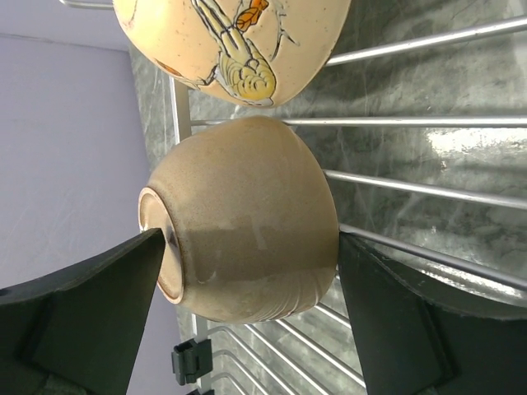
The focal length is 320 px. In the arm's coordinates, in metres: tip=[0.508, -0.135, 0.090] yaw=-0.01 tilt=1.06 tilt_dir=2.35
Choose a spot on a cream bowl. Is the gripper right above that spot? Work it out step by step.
Cream bowl: at (230, 41)
Going straight down, the gripper lands at: (249, 237)
Gap right in the image ≈ 0.007 m (measured in the arm's xy plane; from this camera angle, the point appears left of the landing spot)
Gap up in the image ≈ 0.081 m
Image right, in the arm's axes = (cos(yaw), sin(yaw)) = (cos(-0.01), sin(-0.01)) = (1.000, -0.010)
Image up, in the arm's axes = (-sin(yaw), cos(yaw)) = (0.010, 1.000)
Move = gap right × image right + gap up × image up = 0.007 × (1.000, -0.010) + 0.081 × (0.010, 1.000) = (0.008, 0.081) m
Target = tip + move = (0.508, -0.135) + (0.008, 0.081) = (0.516, -0.054) m
Distance to move = √(0.008² + 0.081²) = 0.081 m
Lined up (within 0.02 m)? 0.081 ≥ 0.02, so no
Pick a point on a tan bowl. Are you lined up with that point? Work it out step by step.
Tan bowl: at (247, 222)
Going straight down, the gripper lands at: (249, 237)
Gap right in the image ≈ 0.018 m
Gap up in the image ≈ 0.014 m
Image right, in the arm's axes = (cos(yaw), sin(yaw)) = (cos(-0.01), sin(-0.01)) = (1.000, -0.010)
Image up, in the arm's axes = (-sin(yaw), cos(yaw)) = (0.010, 1.000)
Move = gap right × image right + gap up × image up = 0.018 × (1.000, -0.010) + 0.014 × (0.010, 1.000) = (0.018, 0.014) m
Target = tip + move = (0.508, -0.135) + (0.018, 0.014) = (0.526, -0.121) m
Distance to move = √(0.018² + 0.014²) = 0.023 m
Lined up (within 0.02 m)? 0.023 ≥ 0.02, so no
